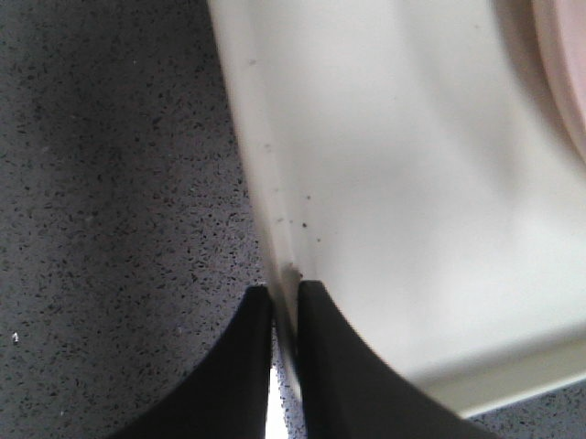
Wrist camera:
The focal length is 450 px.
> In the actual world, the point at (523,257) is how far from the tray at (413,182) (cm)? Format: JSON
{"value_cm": 4.5}
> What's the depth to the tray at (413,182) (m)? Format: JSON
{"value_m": 0.130}
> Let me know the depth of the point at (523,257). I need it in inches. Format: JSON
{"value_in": 5.6}
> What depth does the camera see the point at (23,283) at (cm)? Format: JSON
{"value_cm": 22.1}
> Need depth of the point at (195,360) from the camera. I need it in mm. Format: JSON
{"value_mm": 228}
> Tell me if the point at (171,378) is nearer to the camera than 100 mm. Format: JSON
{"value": false}
